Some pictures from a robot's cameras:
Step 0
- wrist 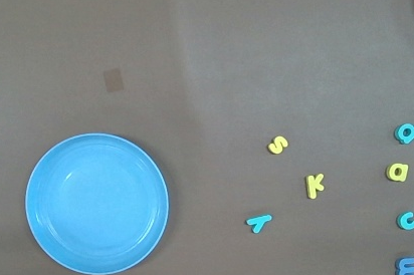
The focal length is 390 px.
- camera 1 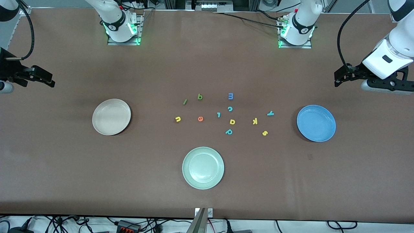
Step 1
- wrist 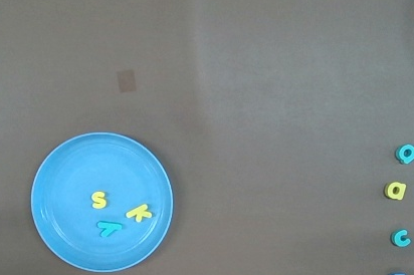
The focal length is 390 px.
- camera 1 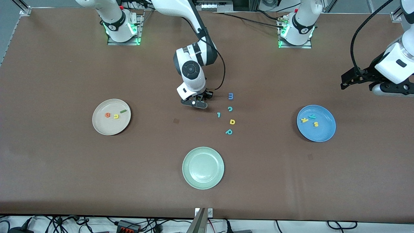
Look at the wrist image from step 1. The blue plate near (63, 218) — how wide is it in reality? 198 mm wide.
